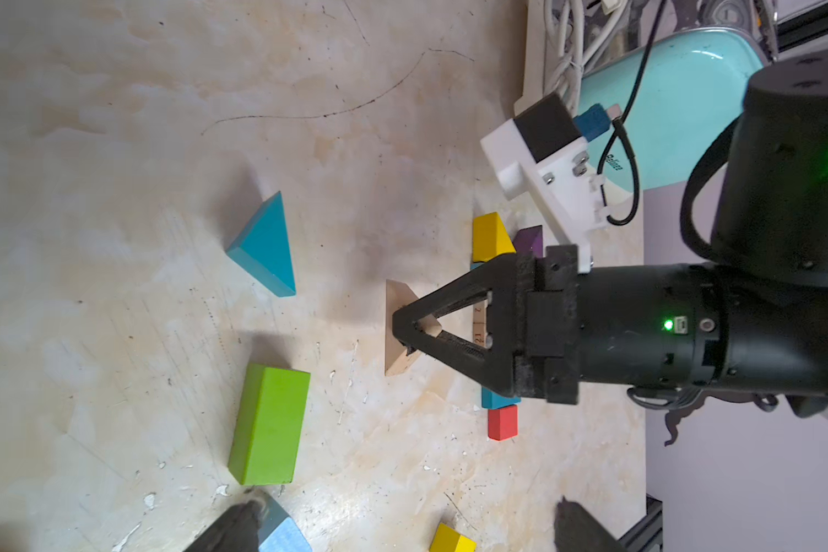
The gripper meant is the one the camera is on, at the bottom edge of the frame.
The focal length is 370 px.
Operator: Give the lateral move that would center the gripper on the wood block seen at x=261, y=460. In cm, please. Answer in JSON. Count left as positive.
Robot: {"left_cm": 7.5}
Operator: Give the lateral move that would center the gripper on the purple block seen at x=526, y=235. In cm, please. Answer in JSON. Positive means left.
Robot: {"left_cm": -13.9}
Operator: tcp to the wood block seen at x=261, y=460 along the approach axis, how far
In cm, please. Answer in JSON.
Robot: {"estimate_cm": 8.6}
Operator: gripper pushed 80 cm where it points... still short of the purple block seen at x=526, y=235? Answer in JSON.
Robot: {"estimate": false}
